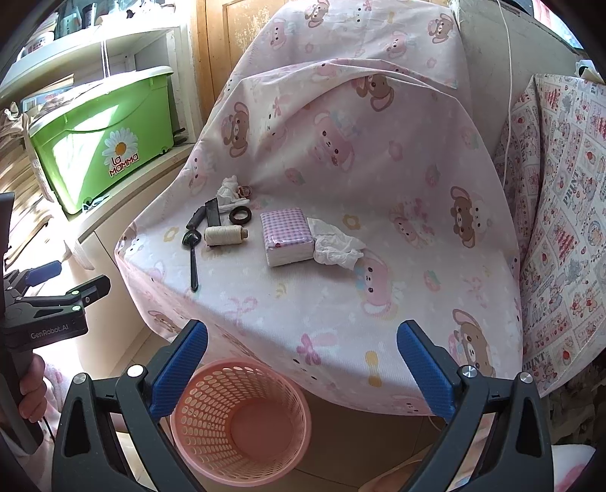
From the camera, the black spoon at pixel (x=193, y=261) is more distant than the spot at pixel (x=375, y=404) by 6.0 cm.
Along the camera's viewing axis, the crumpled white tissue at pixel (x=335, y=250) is 24.2 cm out.
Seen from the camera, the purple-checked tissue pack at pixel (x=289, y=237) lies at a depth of 24.8 cm.
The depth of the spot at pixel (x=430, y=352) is 7.7 cm.
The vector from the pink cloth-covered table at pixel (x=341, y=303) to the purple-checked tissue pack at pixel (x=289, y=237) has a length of 8.8 cm.
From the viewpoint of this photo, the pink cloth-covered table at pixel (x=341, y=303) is 22.0 cm away.
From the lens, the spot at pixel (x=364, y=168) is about 29.0 cm away.
